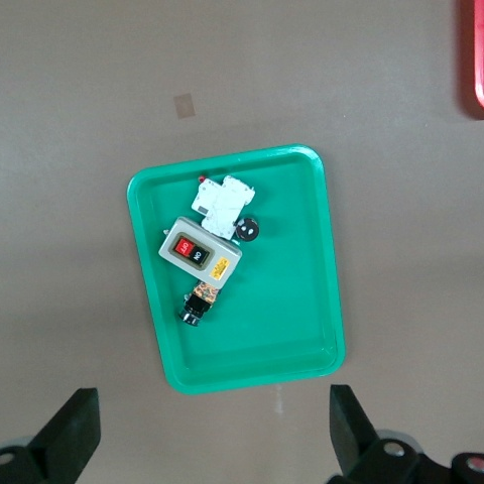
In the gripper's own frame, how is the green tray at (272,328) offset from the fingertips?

It's 2.2 inches right, 3.8 inches down and 16.1 inches forward.

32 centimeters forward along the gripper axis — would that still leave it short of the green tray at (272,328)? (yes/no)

Yes.

